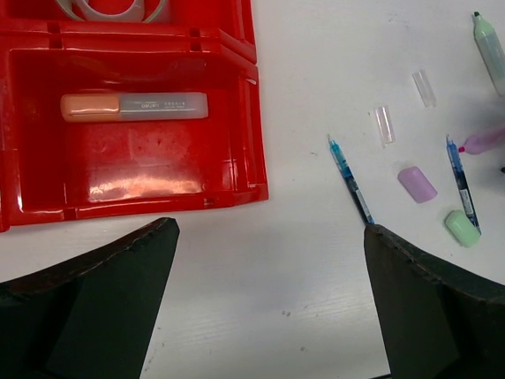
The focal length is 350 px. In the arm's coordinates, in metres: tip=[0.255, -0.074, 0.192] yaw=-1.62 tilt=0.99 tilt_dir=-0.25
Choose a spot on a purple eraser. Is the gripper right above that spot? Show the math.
Purple eraser: at (416, 185)
Spot straight below the gripper: (220, 221)
Error right in the picture ≈ 0.203 m
Error up in the picture ≈ 0.040 m
Picture right, in the arm's axes = (cos(yaw), sin(yaw)) = (cos(-1.62), sin(-1.62)) = (-0.049, -0.999)
Picture up, in the arm's axes = (-sin(yaw), cos(yaw)) = (0.999, -0.049)
Move = error right · picture right + error up · picture up = 0.203 · (-0.049, -0.999) + 0.040 · (0.999, -0.049) = (0.030, -0.205) m
Goal = tip + move = (0.255, -0.074) + (0.030, -0.205) = (0.285, -0.279) m
Distance to move = √(0.030² + (-0.205)²) = 0.207 m
Lined up (within 0.02 m)? 0.207 ≥ 0.02, so no
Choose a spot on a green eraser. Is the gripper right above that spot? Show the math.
Green eraser: at (463, 228)
Spot straight below the gripper: (220, 221)
Error right in the picture ≈ 0.265 m
Error up in the picture ≈ -0.006 m
Picture right, in the arm's axes = (cos(yaw), sin(yaw)) = (cos(-1.62), sin(-1.62)) = (-0.049, -0.999)
Picture up, in the arm's axes = (-sin(yaw), cos(yaw)) = (0.999, -0.049)
Move = error right · picture right + error up · picture up = 0.265 · (-0.049, -0.999) + (-0.006) · (0.999, -0.049) = (-0.019, -0.264) m
Goal = tip + move = (0.255, -0.074) + (-0.019, -0.264) = (0.236, -0.338) m
Distance to move = √((-0.019)² + (-0.264)²) = 0.265 m
Lined up (within 0.02 m)? 0.265 ≥ 0.02, so no
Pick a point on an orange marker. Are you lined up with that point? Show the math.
Orange marker: at (133, 107)
Spot straight below the gripper: (220, 221)
Error right in the picture ≈ -0.077 m
Error up in the picture ≈ 0.094 m
Picture right, in the arm's axes = (cos(yaw), sin(yaw)) = (cos(-1.62), sin(-1.62)) = (-0.049, -0.999)
Picture up, in the arm's axes = (-sin(yaw), cos(yaw)) = (0.999, -0.049)
Move = error right · picture right + error up · picture up = -0.077 · (-0.049, -0.999) + 0.094 · (0.999, -0.049) = (0.098, 0.072) m
Goal = tip + move = (0.255, -0.074) + (0.098, 0.072) = (0.353, -0.002) m
Distance to move = √(0.098² + 0.072²) = 0.122 m
Lined up (within 0.02 m)? 0.122 ≥ 0.02, so no
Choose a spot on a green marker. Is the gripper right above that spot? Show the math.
Green marker: at (492, 54)
Spot straight below the gripper: (220, 221)
Error right in the picture ≈ 0.311 m
Error up in the picture ≈ 0.199 m
Picture right, in the arm's axes = (cos(yaw), sin(yaw)) = (cos(-1.62), sin(-1.62)) = (-0.049, -0.999)
Picture up, in the arm's axes = (-sin(yaw), cos(yaw)) = (0.999, -0.049)
Move = error right · picture right + error up · picture up = 0.311 · (-0.049, -0.999) + 0.199 · (0.999, -0.049) = (0.184, -0.320) m
Goal = tip + move = (0.255, -0.074) + (0.184, -0.320) = (0.439, -0.394) m
Distance to move = √(0.184² + (-0.320)²) = 0.369 m
Lined up (within 0.02 m)? 0.369 ≥ 0.02, so no
